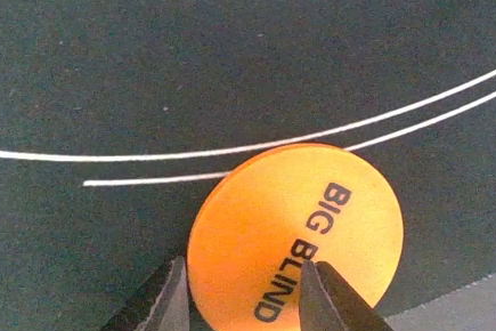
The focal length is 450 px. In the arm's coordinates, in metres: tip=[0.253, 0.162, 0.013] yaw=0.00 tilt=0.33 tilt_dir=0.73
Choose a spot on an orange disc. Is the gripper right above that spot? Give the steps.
Orange disc: at (309, 201)
Where the gripper would land: (245, 284)
Gap right in the picture ≈ 0.013 m
Gap up in the picture ≈ 0.018 m
Picture right, in the arm's axes = (cos(yaw), sin(yaw)) = (cos(0.00), sin(0.00)) = (1.000, 0.000)
Picture up, in the arm's axes = (-sin(yaw), cos(yaw)) = (0.000, 1.000)
Move = gap right × picture right + gap up × picture up = 0.013 × (1.000, 0.000) + 0.018 × (0.000, 1.000) = (0.013, 0.018) m
Target = tip + move = (0.253, 0.162) + (0.013, 0.018) = (0.266, 0.180) m
Length of the move = √(0.013² + 0.018²) = 0.022 m
Lined up (within 0.02 m)? 0.022 ≥ 0.02, so no
